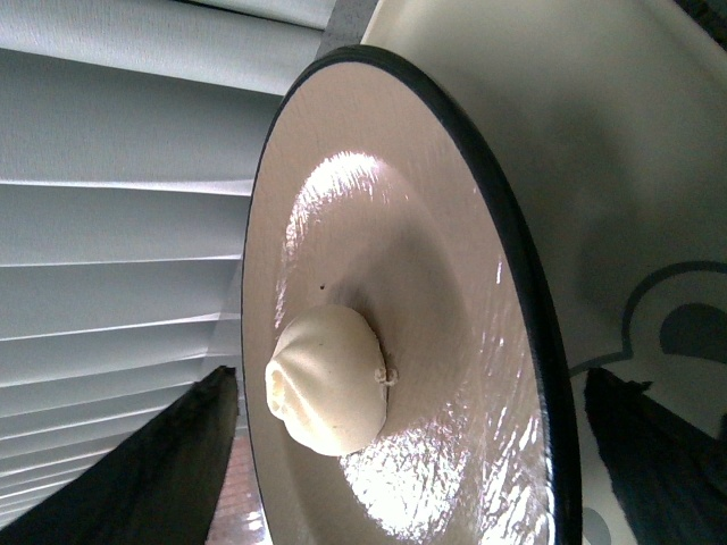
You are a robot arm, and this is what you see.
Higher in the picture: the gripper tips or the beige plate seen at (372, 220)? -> The beige plate seen at (372, 220)
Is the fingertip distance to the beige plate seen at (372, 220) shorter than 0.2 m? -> Yes
